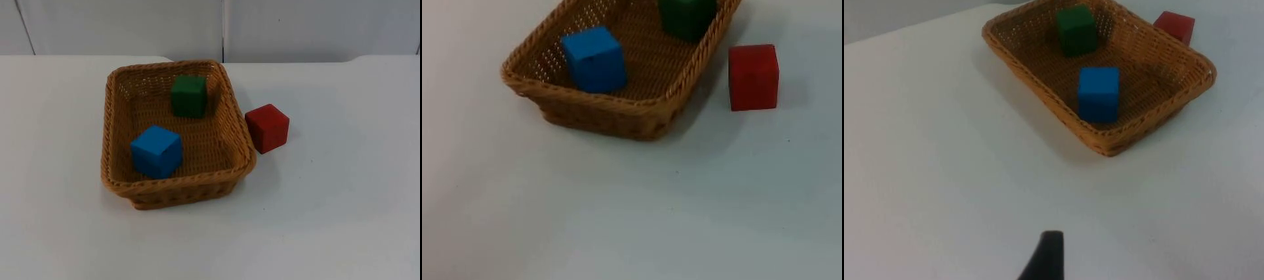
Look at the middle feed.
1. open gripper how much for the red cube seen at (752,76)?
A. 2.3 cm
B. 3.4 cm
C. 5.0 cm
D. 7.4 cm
C
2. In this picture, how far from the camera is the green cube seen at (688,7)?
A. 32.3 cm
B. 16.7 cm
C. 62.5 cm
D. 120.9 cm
C
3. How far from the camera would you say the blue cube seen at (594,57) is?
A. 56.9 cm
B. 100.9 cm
A
